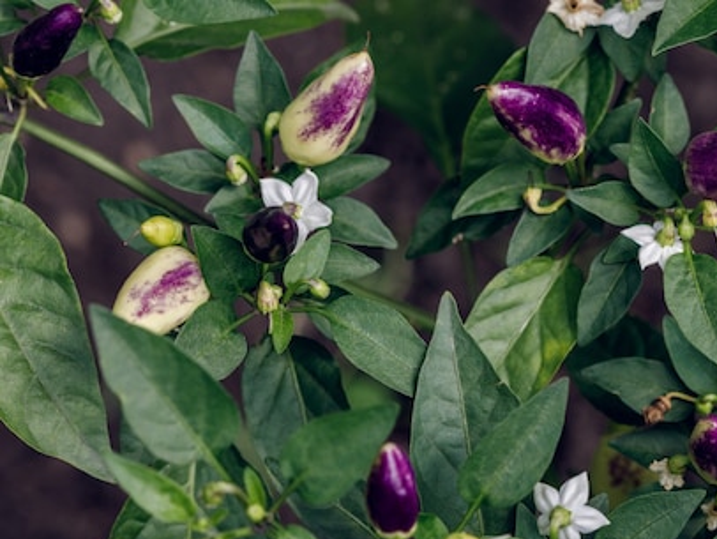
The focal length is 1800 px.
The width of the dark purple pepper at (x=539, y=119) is 0.016 m.
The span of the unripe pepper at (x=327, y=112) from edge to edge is 0.017 m.
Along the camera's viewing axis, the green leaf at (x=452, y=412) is 0.459 m out.
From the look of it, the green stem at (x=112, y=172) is 0.514 m from the camera.
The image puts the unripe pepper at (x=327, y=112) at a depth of 0.458 m.
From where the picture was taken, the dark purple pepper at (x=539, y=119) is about 0.464 m away.
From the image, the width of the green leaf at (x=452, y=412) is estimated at 0.023 m.
